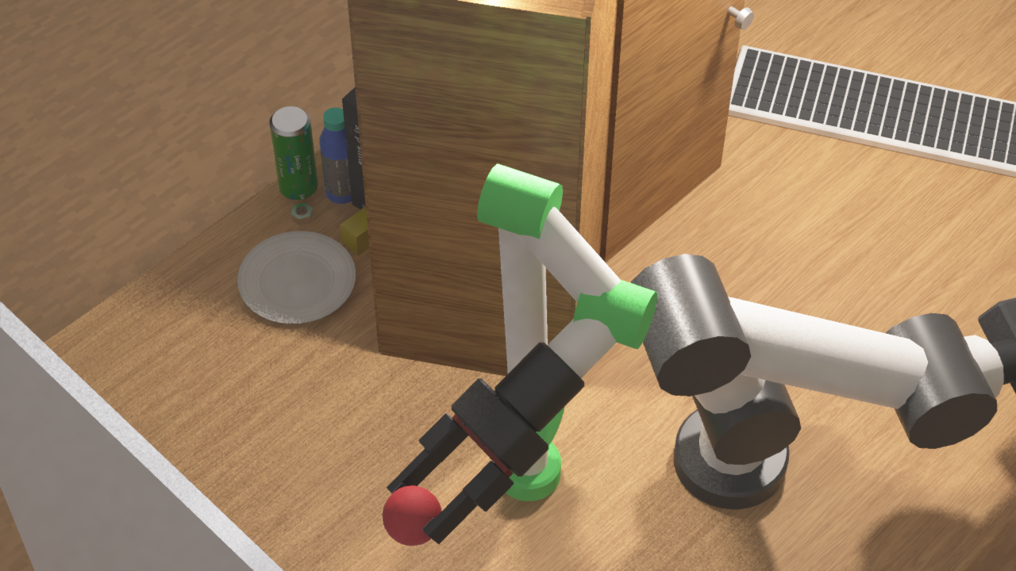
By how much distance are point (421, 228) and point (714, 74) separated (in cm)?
46.8

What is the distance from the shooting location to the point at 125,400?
7.366 ft

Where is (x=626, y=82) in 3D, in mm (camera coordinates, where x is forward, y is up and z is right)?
(2130, 237, 138)

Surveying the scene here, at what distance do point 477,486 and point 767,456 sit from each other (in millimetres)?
509

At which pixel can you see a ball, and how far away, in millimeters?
[409,515], 1706 millimeters

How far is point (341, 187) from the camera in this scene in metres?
2.42

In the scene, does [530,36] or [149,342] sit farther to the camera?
[149,342]

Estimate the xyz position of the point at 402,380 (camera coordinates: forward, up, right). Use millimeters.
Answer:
(2266, -118, -130)

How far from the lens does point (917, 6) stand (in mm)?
2680

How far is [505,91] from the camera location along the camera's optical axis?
6.139 ft

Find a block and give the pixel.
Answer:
(355, 232)

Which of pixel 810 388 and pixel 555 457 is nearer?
pixel 810 388

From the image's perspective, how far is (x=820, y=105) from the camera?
2.53 m

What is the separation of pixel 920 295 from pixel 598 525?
54.5 centimetres

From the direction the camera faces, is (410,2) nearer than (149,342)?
Yes

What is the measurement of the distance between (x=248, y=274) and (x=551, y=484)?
503 millimetres

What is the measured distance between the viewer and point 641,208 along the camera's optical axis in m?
2.37

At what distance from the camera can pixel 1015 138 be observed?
2496 millimetres

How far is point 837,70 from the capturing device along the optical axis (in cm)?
257.8
